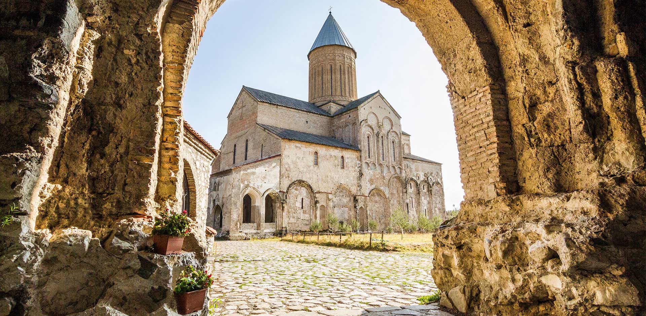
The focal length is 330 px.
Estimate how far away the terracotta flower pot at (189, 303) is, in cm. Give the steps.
Opposite edges: (174, 295), (207, 290)
Real size ≈ 26.6 cm
Size in the image = sqrt((207 - 174)^2 + (295 - 290)^2) = 33 px
Depth = focal length * real size / size in the image = 330 * 26.6 / 33 = 266.0 cm
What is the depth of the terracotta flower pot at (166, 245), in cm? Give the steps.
Opposite edges: (152, 236), (184, 239)
Real size ≈ 26.1 cm
Size in the image = sqrt((184 - 152)^2 + (239 - 236)^2) = 32 px
Depth = focal length * real size / size in the image = 330 * 26.1 / 32 = 269.2 cm
